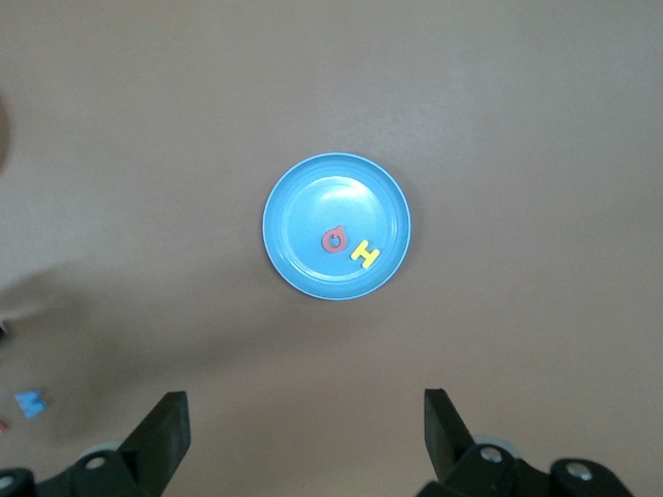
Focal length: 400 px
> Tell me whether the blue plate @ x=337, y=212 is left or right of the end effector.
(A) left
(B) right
(B)
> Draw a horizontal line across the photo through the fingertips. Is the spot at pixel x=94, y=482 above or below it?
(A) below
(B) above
(A)
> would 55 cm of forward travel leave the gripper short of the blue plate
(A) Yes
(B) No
(B)
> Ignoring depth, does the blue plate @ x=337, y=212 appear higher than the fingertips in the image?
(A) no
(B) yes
(B)
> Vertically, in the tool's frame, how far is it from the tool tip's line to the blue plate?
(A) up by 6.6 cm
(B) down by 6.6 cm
(A)
